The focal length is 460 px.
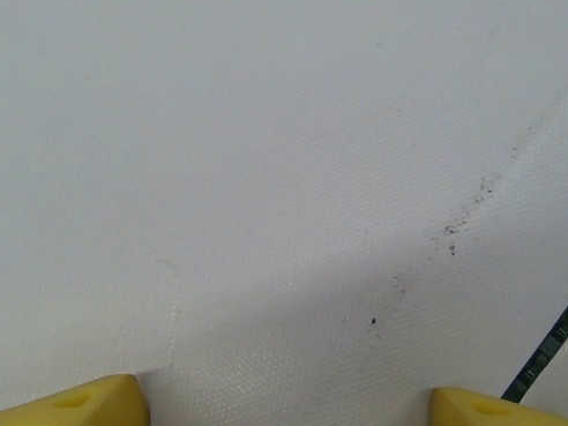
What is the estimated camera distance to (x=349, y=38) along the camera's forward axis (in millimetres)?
116

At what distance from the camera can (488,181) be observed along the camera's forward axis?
10.0 cm

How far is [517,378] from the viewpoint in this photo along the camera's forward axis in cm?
10.6

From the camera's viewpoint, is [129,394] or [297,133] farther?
[297,133]

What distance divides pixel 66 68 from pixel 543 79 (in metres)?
0.120

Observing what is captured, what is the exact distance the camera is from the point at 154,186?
11.1 cm

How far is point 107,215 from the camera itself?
4.37 inches

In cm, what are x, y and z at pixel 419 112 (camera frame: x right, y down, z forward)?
(3.2, -2.3, 10.8)

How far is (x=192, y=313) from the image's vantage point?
98 millimetres

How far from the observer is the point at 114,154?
11.7 centimetres

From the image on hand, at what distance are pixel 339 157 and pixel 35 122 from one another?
8.2cm

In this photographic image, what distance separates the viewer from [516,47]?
4.29 inches

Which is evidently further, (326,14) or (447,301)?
(326,14)

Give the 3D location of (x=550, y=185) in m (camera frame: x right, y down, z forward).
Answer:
(0.058, -0.006, 0.100)

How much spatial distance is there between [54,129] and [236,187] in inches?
2.13

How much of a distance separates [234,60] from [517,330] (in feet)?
0.312

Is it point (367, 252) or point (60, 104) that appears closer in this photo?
point (367, 252)

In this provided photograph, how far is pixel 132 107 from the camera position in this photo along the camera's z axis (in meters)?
0.120

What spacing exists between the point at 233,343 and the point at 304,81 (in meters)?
0.065

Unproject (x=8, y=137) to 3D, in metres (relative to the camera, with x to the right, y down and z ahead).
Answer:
(-0.074, -0.020, 0.122)
